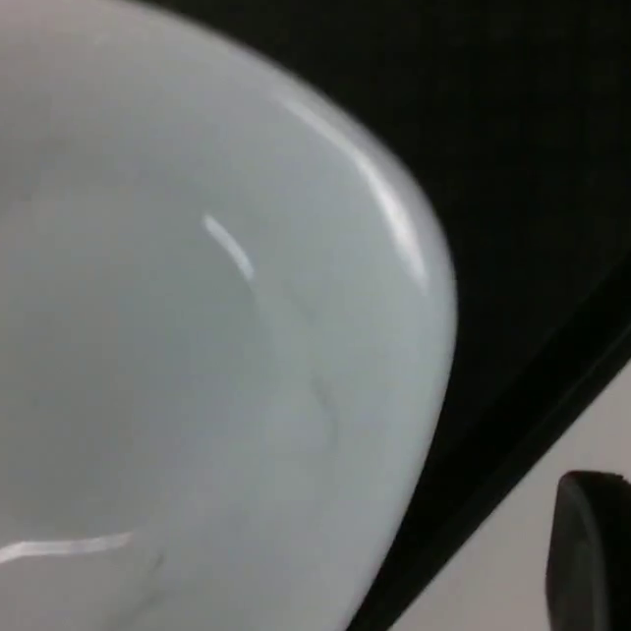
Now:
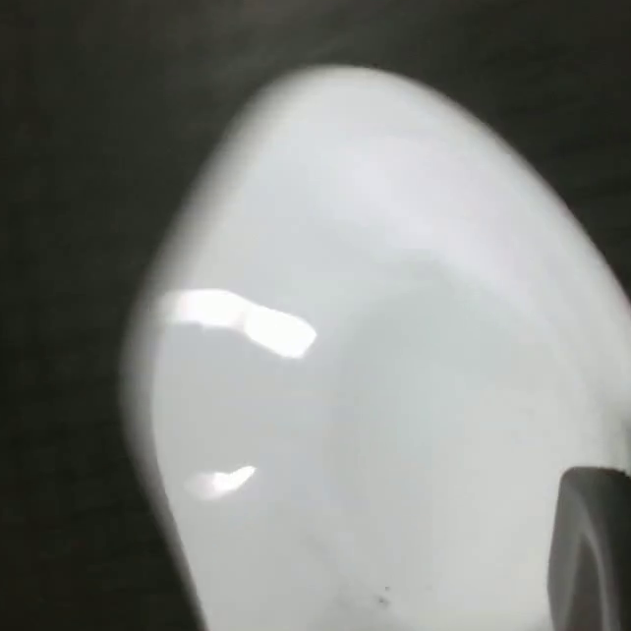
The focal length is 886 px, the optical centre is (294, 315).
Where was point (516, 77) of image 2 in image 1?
out of view
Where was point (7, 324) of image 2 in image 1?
out of view
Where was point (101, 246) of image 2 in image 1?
out of view
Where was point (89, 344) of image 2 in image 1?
out of view
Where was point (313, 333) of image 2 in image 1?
out of view
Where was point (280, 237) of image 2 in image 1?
out of view
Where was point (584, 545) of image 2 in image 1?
on the gripper
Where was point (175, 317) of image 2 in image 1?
out of view
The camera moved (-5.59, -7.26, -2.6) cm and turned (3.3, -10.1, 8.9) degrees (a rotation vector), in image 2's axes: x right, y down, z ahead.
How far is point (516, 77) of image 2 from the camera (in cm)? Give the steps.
In image 1: out of view, so can't triangulate
Depth by eye ≈ 19.8 cm
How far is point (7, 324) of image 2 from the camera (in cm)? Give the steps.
In image 1: out of view, so can't triangulate
Depth by eye ≈ 21.6 cm
